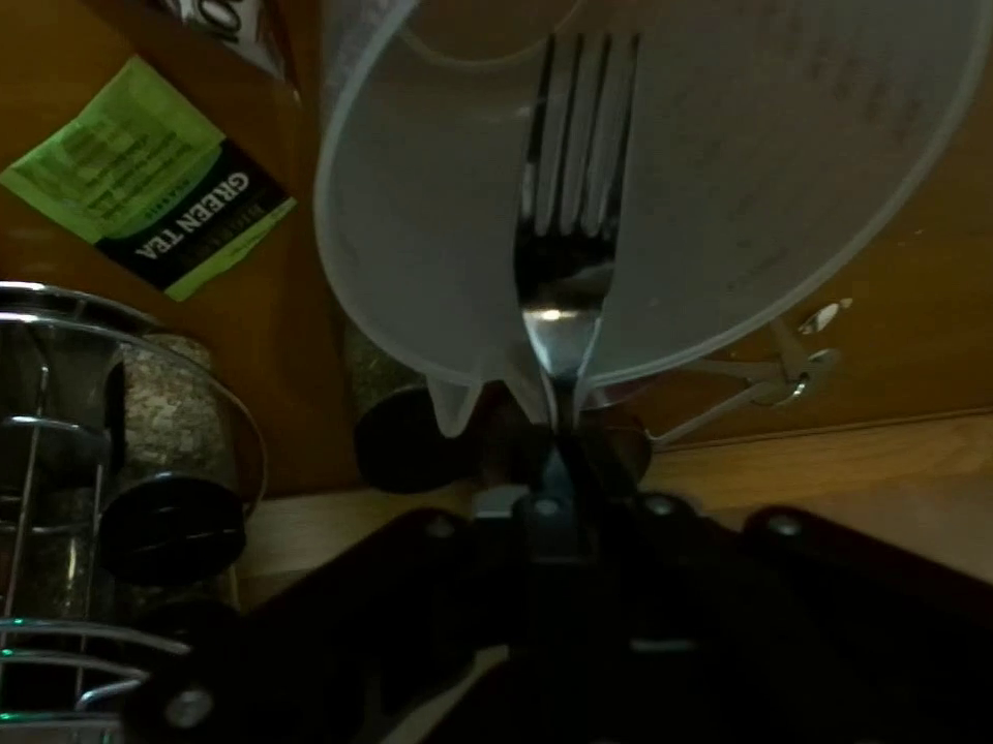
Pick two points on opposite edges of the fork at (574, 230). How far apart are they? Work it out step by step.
Real size ≈ 2.1 cm
Edges: (517, 224), (617, 236)
Apparent size = √((617 - 517)² + (236 - 224)²) = 101 px
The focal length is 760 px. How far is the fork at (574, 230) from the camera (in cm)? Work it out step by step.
Depth = focal length × real size / apparent size = 760 × 2.1 / 101 = 15.8 cm
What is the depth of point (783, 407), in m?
0.471
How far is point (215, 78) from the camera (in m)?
0.249
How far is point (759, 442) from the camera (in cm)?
48.9
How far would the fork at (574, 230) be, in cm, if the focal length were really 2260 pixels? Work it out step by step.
Depth = focal length × real size / apparent size = 2260 × 2.1 / 101 = 47.0 cm
